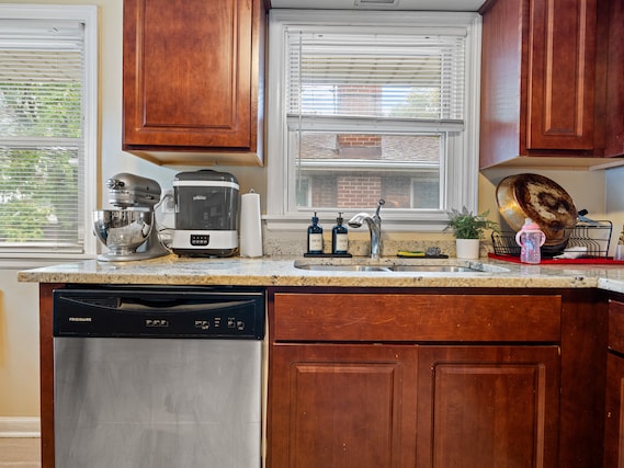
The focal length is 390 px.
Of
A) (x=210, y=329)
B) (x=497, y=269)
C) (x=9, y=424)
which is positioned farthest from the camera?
(x=9, y=424)

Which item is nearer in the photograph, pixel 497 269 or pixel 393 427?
pixel 393 427

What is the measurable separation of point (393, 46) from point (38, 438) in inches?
105

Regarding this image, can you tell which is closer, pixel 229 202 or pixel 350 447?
pixel 350 447

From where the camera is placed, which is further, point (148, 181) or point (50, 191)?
point (50, 191)

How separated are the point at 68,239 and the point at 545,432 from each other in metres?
2.24

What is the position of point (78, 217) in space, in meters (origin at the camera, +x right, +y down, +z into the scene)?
(-1.22, -0.09, 2.01)

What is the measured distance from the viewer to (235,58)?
5.19 ft

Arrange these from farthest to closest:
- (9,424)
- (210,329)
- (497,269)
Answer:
1. (9,424)
2. (497,269)
3. (210,329)

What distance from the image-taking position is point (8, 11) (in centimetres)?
192

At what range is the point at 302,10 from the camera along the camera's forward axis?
1931 millimetres

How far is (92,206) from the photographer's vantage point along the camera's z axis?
197cm

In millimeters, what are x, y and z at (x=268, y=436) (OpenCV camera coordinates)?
(-142, 656, 1256)

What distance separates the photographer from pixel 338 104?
1999 mm

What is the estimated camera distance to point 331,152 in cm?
202

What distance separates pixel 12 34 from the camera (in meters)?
1.96

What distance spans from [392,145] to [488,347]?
1143mm

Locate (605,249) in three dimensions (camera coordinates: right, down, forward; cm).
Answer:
(145, 8, 194)

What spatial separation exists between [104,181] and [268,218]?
87cm

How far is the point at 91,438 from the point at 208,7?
1634 mm

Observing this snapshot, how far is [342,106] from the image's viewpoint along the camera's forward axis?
1998 millimetres

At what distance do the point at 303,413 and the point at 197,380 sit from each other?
35 centimetres

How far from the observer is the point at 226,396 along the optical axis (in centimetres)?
124
